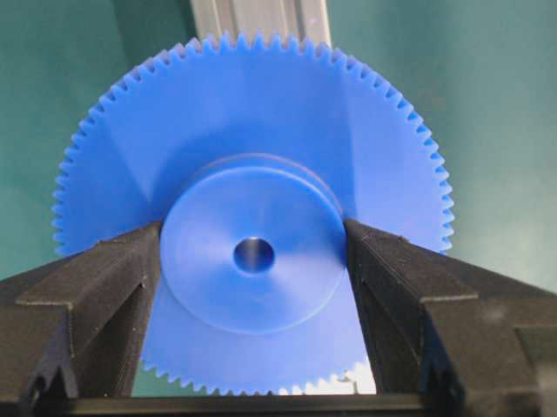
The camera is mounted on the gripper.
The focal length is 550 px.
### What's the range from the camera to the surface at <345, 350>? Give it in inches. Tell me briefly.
The surface at <345, 350> has a depth from the camera of 7.1 in.

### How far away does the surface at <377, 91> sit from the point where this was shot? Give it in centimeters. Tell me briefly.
The surface at <377, 91> lies at roughly 15.9 cm from the camera.

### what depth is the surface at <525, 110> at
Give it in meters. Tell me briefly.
The camera sees the surface at <525, 110> at a depth of 0.288 m.

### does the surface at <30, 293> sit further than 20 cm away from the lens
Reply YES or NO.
NO

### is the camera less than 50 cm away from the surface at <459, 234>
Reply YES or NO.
YES

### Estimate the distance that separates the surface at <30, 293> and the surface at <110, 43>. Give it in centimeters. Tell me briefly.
The estimated distance from the surface at <110, 43> to the surface at <30, 293> is 21.7 cm.

